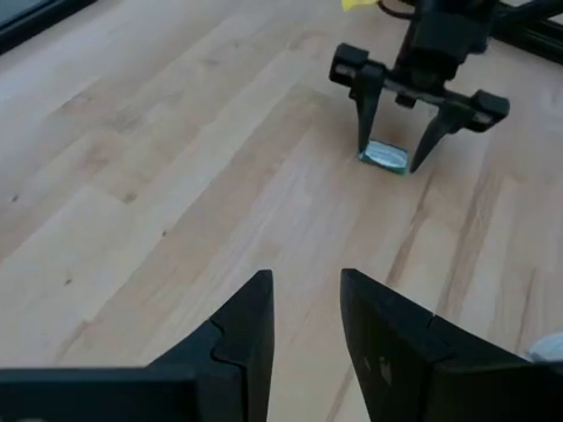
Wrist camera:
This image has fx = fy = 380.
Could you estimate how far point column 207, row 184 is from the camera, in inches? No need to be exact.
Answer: The camera is 15 in from point column 207, row 184.
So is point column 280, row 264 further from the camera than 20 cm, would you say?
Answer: yep
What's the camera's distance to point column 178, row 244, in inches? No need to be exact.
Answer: Looks like 13 in.
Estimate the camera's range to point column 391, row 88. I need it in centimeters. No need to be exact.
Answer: It's roughly 40 cm from the lens.
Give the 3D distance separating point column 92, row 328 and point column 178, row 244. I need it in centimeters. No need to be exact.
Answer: Roughly 9 cm in a straight line.
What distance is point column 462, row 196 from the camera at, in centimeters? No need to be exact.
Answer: Approximately 41 cm.
